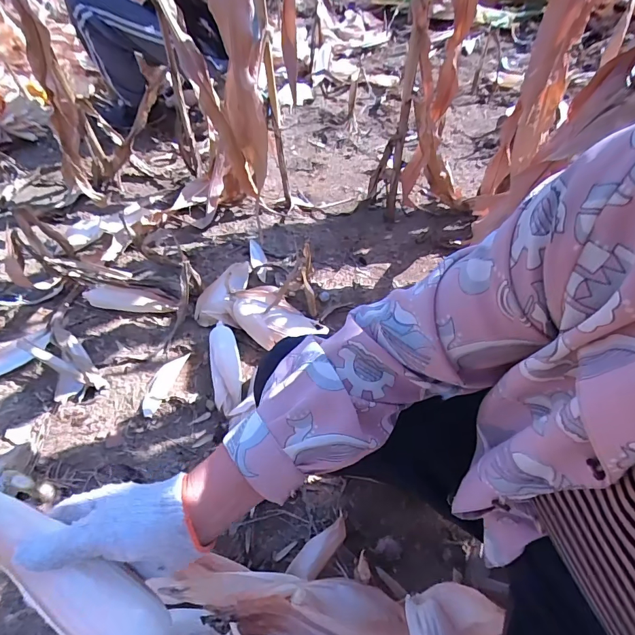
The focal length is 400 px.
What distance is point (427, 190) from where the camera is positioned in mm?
1328

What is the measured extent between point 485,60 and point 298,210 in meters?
1.263

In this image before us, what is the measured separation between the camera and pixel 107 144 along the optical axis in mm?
1283

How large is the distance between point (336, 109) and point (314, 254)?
2.582 ft

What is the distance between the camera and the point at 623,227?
19.3 centimetres

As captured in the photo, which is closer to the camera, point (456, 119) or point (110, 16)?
point (110, 16)

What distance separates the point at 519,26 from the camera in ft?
6.778

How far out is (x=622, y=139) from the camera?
20.9 centimetres

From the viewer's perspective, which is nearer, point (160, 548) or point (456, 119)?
point (160, 548)

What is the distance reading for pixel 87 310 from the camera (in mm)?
956

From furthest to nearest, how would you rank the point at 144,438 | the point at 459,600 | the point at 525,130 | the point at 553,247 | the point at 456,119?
the point at 456,119, the point at 525,130, the point at 144,438, the point at 459,600, the point at 553,247

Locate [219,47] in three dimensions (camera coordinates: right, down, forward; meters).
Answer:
(-0.296, -0.813, 1.219)

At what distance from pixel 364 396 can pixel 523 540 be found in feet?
0.606

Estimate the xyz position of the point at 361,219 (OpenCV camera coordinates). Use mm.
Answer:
(136, -304, 1252)

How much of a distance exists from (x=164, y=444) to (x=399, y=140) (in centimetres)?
86.5

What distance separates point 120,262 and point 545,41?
3.479 feet

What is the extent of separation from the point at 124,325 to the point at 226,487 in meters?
0.734

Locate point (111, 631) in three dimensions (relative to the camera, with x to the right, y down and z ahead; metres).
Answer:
(-0.154, 0.235, 0.303)

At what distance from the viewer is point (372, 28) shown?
195.2cm

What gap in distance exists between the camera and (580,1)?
2.226 ft

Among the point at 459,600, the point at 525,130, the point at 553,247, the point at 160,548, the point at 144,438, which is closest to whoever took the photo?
the point at 553,247

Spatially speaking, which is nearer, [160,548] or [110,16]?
[160,548]

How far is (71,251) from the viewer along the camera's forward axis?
102.5 centimetres
